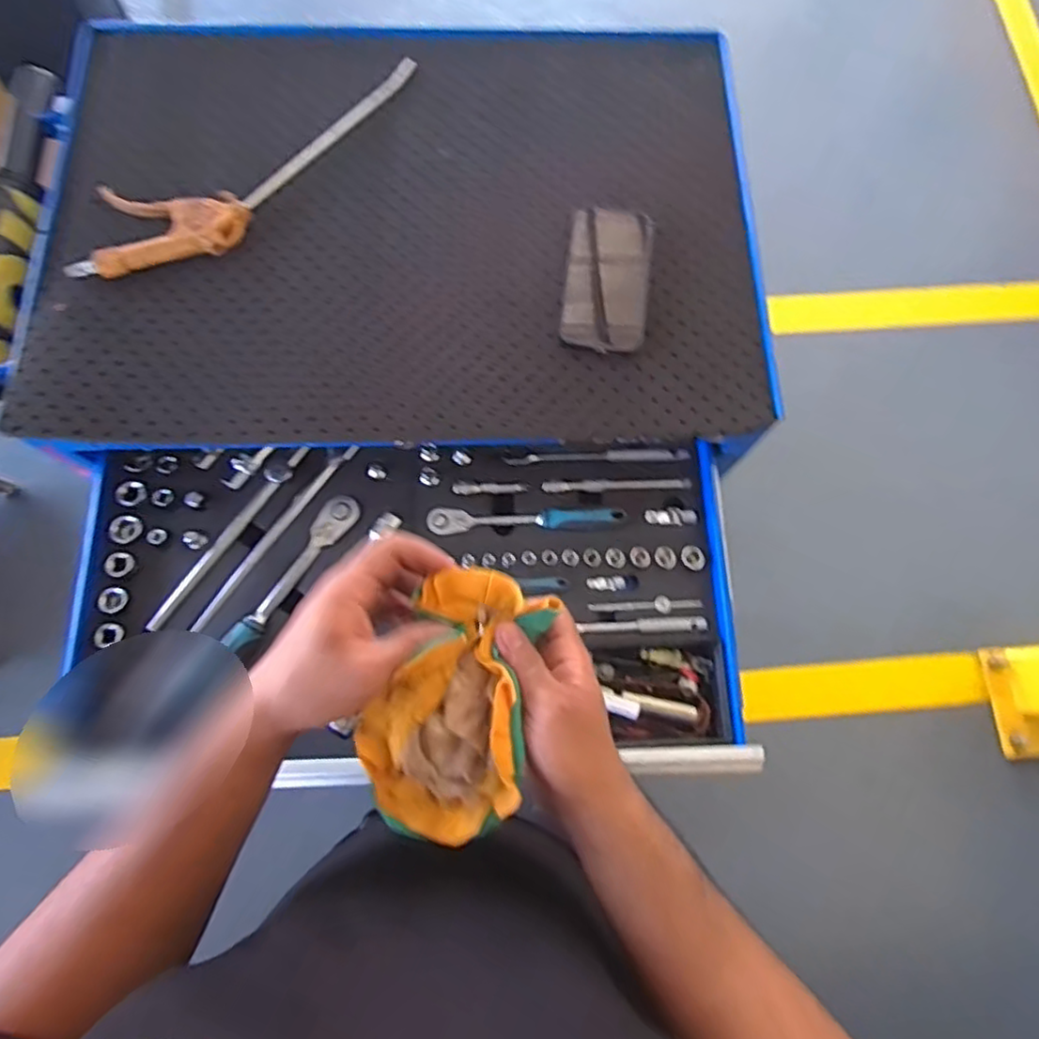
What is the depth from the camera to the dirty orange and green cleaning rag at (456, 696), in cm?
40.5
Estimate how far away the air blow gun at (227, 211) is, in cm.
64.2
